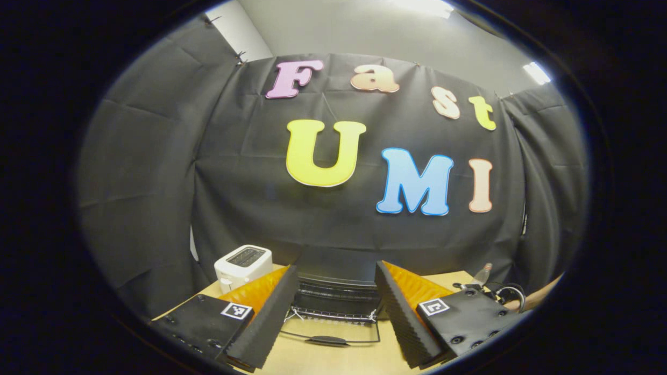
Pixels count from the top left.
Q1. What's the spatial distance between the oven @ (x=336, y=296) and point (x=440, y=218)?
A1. 593 millimeters.

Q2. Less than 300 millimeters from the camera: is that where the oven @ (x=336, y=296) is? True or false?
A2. False.

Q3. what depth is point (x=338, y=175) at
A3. 714 millimeters.

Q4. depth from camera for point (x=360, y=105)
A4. 722 millimeters.

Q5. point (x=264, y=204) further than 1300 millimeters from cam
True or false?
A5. False.

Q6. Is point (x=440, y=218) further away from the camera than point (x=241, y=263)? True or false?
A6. True.

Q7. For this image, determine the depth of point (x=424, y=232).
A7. 692 millimeters.

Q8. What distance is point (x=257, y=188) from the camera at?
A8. 727 millimeters.

